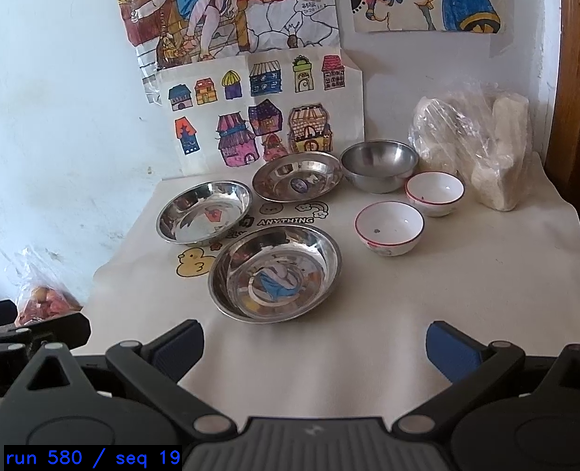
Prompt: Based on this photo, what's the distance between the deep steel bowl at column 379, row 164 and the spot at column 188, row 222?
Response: Looks like 35.0 cm.

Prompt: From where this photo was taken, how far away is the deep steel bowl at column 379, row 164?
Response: Somewhere near 57.1 cm.

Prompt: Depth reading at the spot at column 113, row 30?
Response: 50.5 cm, roughly.

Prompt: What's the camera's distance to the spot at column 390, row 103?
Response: Approximately 57.5 cm.

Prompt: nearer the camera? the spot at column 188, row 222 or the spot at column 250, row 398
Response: The spot at column 250, row 398 is nearer the lens.

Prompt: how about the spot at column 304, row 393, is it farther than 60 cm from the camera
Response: nope

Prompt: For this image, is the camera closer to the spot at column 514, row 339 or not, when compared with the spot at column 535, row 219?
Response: yep

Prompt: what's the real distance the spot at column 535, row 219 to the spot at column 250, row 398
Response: approx 48.3 cm

